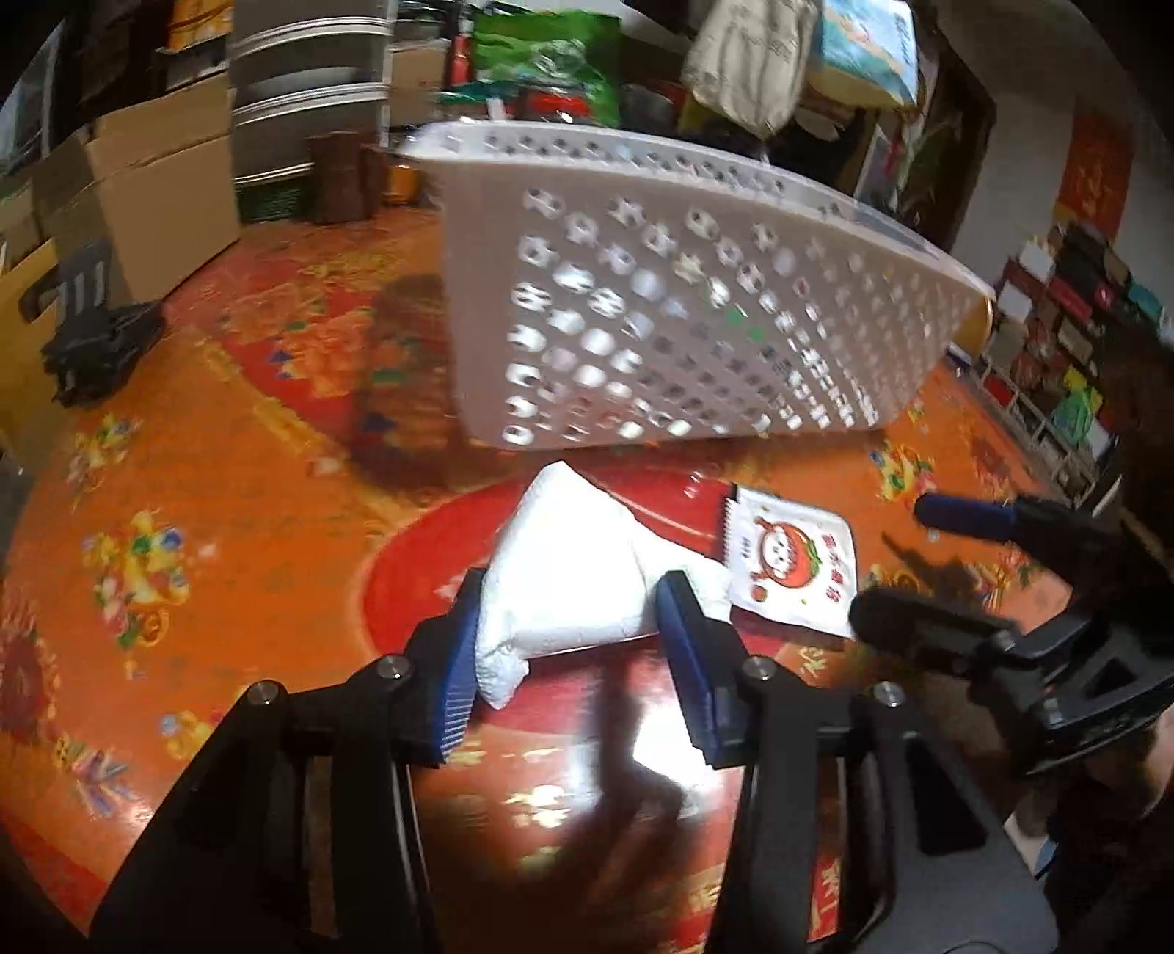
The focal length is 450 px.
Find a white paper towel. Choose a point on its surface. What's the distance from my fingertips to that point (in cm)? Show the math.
Where the fingertips would meet: at (574, 580), depth ≈ 13.1 cm
White paper towel: at (572, 574), depth ≈ 11.2 cm
Forward = object depth - fingertip depth = 11.2 - 13.1 = -1.9 cm
Right of the fingertips ≈ 0.0 cm
Down from the fingertips ≈ -0.6 cm
Distance = √(forward² + right² + down²) = √((-1.9)² + 0.0² + (-0.6)²) = 2.0 cm
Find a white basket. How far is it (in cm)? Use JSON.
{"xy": [637, 286], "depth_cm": 12.8}
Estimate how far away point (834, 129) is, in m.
0.69
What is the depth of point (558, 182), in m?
0.10
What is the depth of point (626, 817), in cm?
10.2
